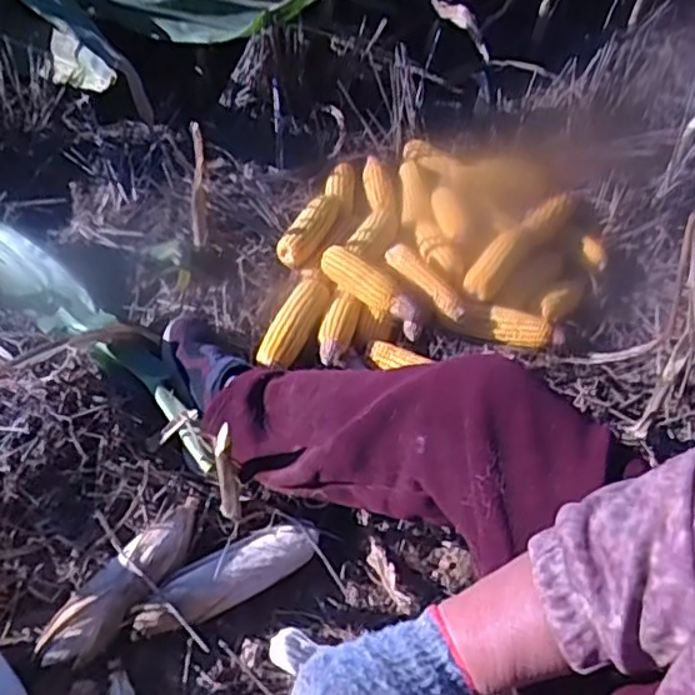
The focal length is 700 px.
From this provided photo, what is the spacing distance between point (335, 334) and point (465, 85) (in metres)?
0.855

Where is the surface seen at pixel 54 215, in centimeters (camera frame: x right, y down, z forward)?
(-54.7, -24.6, 130.6)

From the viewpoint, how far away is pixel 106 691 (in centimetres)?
74.4

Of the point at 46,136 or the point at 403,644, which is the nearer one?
the point at 403,644

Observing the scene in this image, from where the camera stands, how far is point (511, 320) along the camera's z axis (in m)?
1.093

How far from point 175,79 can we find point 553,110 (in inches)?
32.11

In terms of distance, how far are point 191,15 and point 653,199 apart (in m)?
1.010

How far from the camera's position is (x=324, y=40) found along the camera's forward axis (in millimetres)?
1473

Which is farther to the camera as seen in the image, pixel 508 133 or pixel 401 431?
pixel 508 133

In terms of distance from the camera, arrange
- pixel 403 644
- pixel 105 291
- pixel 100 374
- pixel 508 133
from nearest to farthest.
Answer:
pixel 403 644, pixel 100 374, pixel 105 291, pixel 508 133

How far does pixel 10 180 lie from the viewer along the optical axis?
1338 millimetres

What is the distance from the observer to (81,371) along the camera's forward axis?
3.081 feet

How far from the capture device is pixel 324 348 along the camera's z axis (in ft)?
3.330

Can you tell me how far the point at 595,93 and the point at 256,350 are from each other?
979 millimetres

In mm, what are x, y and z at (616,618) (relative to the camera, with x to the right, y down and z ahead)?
(148, 148, 384)

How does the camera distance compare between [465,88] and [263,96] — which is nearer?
[263,96]

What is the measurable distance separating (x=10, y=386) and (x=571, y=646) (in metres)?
0.807

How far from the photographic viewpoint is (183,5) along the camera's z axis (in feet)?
4.761

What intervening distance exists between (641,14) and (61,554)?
174.0cm

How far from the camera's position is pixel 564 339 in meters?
1.087

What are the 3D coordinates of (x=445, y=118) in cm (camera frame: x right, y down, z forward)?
(22.0, -51.4, 157.1)

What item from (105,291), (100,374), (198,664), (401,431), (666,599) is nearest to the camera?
(666,599)

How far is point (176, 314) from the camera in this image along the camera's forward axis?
3.539ft
